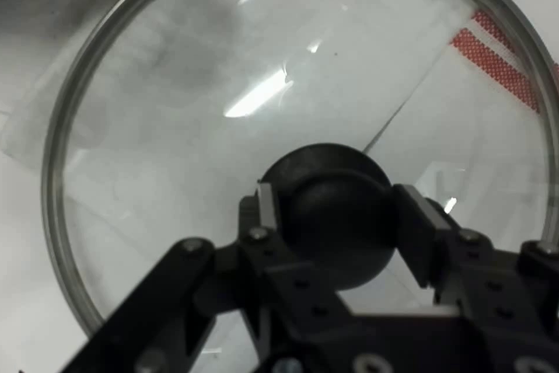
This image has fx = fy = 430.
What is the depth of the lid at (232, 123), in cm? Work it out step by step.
Physical size ≈ 24.2 cm
Opposite edges: (45, 159), (552, 64)
Apparent size = √((552 − 45)² + (159 − 64)²) = 516 px
Depth = focal length × physical size ÷ apparent size = 430 × 24.2 ÷ 516 = 20.2 cm
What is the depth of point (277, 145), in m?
0.22
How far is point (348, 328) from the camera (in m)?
0.08
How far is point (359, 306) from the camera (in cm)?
23.2
